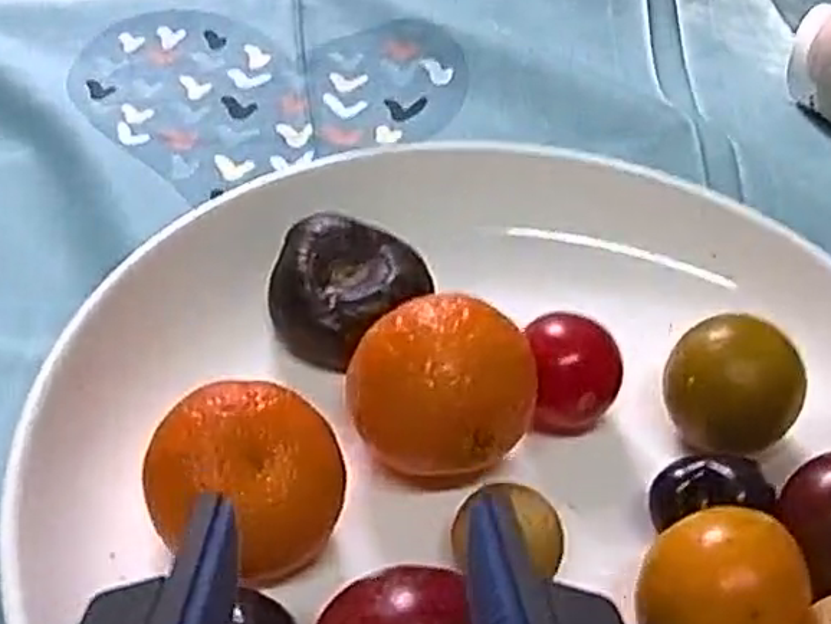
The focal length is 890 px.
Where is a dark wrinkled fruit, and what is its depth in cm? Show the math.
Position in the image: (348, 292)
Edges: (276, 335), (389, 233)
Span in pixels = √((389 - 276)² + (335 - 233)²) = 152 px
Real span ≈ 4.3 cm
Distance = focal length · real span / span in pixels = 890 · 4.3 / 152 = 25.2 cm
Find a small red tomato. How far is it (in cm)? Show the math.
Position in the image: (570, 370)
Edges: (569, 312), (582, 431)
Span in pixels = √((582 - 569)² + (431 - 312)²) = 120 px
Real span ≈ 3.2 cm
Distance = focal length · real span / span in pixels = 890 · 3.2 / 120 = 23.7 cm
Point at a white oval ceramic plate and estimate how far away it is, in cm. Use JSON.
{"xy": [636, 240], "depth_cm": 27.9}
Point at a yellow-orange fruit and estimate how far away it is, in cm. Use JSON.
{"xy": [721, 595], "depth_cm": 16.0}
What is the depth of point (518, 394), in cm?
20.4
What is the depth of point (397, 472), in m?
0.22
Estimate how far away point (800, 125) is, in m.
0.38
